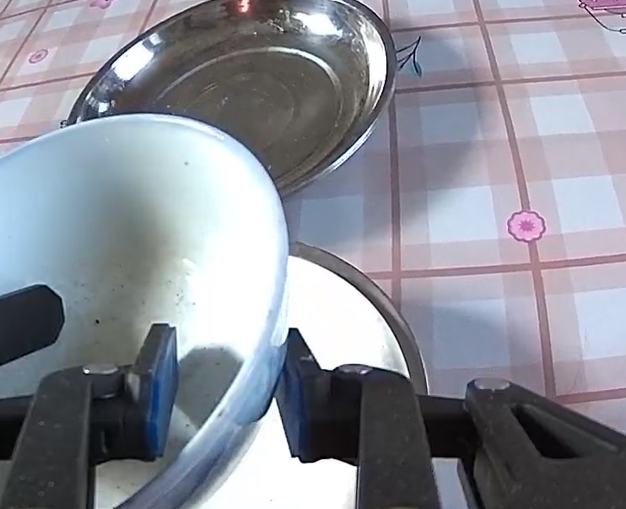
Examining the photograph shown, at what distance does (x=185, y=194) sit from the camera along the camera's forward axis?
15.1 cm

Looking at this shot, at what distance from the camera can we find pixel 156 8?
18.88 inches

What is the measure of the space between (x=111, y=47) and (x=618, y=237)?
15.30 inches

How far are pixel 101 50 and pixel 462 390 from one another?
38.0 cm

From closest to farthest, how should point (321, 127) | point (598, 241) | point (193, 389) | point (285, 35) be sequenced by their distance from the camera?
1. point (193, 389)
2. point (598, 241)
3. point (321, 127)
4. point (285, 35)

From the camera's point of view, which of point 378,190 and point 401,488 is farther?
point 378,190

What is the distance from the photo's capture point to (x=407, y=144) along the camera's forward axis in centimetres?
33.3

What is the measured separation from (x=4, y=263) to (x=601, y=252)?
0.245m

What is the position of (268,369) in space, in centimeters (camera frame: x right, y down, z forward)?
(-0.7, 2.0, 10.8)

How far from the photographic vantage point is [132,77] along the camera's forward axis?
396 millimetres

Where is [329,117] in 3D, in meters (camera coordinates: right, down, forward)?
(0.010, -0.077, 0.349)

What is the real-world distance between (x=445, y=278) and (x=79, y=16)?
41.3 cm

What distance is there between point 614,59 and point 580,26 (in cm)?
4.0

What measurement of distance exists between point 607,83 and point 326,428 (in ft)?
1.037

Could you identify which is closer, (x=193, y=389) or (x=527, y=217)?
(x=193, y=389)

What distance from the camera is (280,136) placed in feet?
1.156

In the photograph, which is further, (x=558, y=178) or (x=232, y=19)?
(x=232, y=19)

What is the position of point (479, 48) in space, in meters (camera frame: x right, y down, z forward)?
(0.108, -0.126, 0.371)

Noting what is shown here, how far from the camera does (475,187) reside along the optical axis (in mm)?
307

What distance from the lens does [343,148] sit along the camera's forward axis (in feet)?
0.980

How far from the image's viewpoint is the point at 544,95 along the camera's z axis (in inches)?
13.19

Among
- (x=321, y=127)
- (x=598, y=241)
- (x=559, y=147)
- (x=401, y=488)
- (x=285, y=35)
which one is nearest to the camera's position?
(x=401, y=488)

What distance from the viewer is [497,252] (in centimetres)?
28.2
